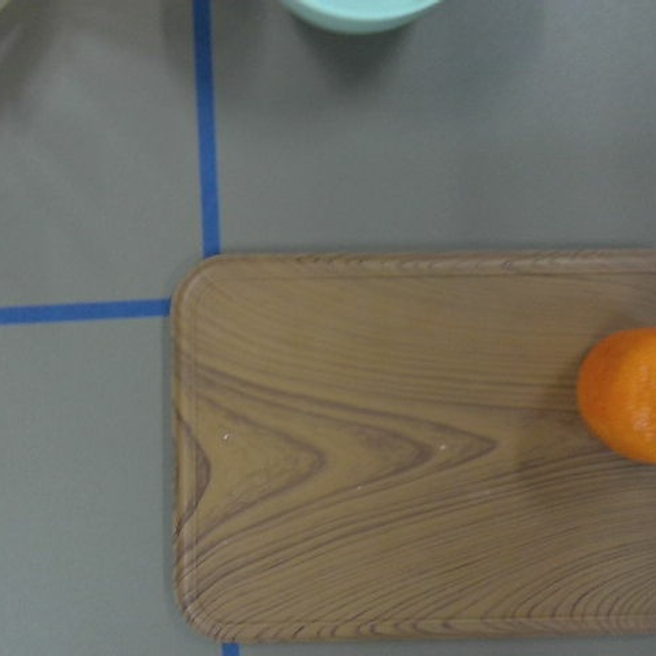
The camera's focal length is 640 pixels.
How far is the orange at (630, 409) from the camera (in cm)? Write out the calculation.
Real size ≈ 6.6 cm
Endpoints: (630, 330), (630, 458)
Apparent size = 458 − 330 = 128 px
Depth = focal length × real size / apparent size = 640 × 6.6 / 128 = 33.0 cm
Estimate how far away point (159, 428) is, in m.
0.368
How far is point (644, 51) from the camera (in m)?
0.372
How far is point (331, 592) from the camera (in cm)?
36.1
